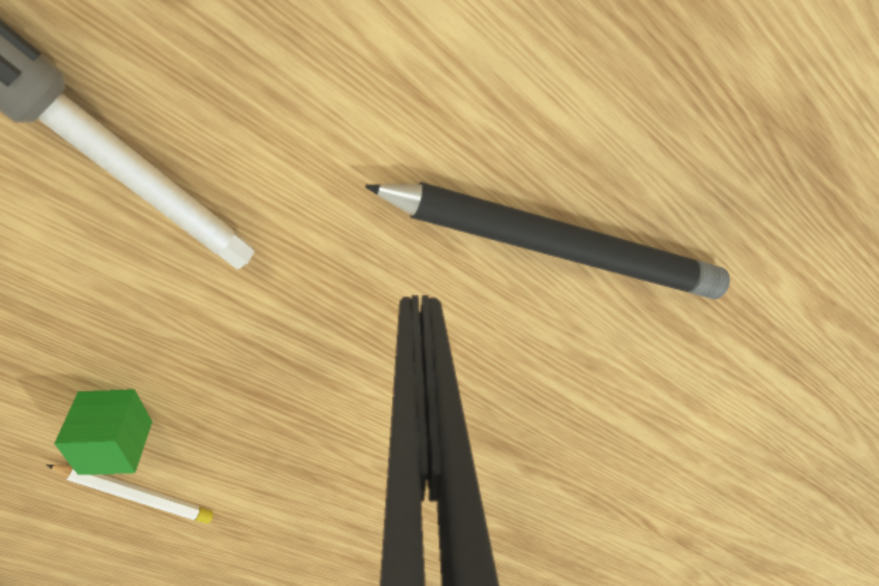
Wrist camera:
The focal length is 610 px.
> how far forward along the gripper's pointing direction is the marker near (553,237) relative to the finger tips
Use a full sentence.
Projected onto the approach axis, the distance from the fingertips to the marker near (553,237) comes to 66mm.
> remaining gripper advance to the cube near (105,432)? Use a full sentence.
The gripper's remaining advance to be level with the cube near (105,432) is 60mm.
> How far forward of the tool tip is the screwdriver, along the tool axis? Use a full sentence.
The fingertips would draw even with the screwdriver after a forward move of 56mm.
